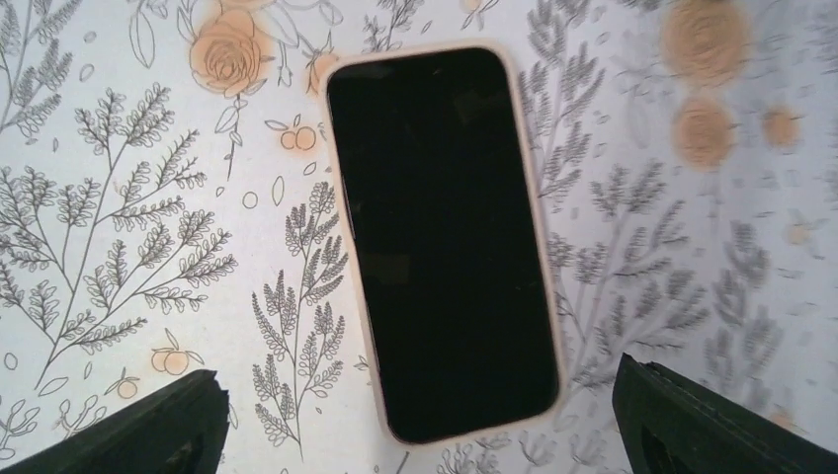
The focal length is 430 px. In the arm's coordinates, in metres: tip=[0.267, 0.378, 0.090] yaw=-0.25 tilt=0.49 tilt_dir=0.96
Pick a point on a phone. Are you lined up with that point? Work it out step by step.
Phone: at (441, 212)
Spot straight below the gripper: (397, 328)
Gap right in the image ≈ 0.017 m
Gap up in the image ≈ 0.047 m
Image right, in the arm's axes = (cos(yaw), sin(yaw)) = (cos(-0.25), sin(-0.25)) = (0.969, -0.247)
Image up, in the arm's axes = (-sin(yaw), cos(yaw)) = (0.247, 0.969)
Move = gap right · image right + gap up · image up = 0.017 · (0.969, -0.247) + 0.047 · (0.247, 0.969) = (0.028, 0.041) m
Goal = tip + move = (0.267, 0.378) + (0.028, 0.041) = (0.295, 0.419) m
Length of the move = √(0.028² + 0.041²) = 0.050 m
Lined up (within 0.02 m)? 0.050 ≥ 0.02, so no
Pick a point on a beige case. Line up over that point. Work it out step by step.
Beige case: at (472, 43)
Spot straight below the gripper: (397, 328)
Gap right in the image ≈ 0.031 m
Gap up in the image ≈ 0.115 m
Image right, in the arm's axes = (cos(yaw), sin(yaw)) = (cos(-0.25), sin(-0.25)) = (0.969, -0.247)
Image up, in the arm's axes = (-sin(yaw), cos(yaw)) = (0.247, 0.969)
Move = gap right · image right + gap up · image up = 0.031 · (0.969, -0.247) + 0.115 · (0.247, 0.969) = (0.058, 0.104) m
Goal = tip + move = (0.267, 0.378) + (0.058, 0.104) = (0.325, 0.482) m
Length of the move = √(0.058² + 0.104²) = 0.119 m
Lined up before the move (within 0.02 m)? 0.119 ≥ 0.02, so no
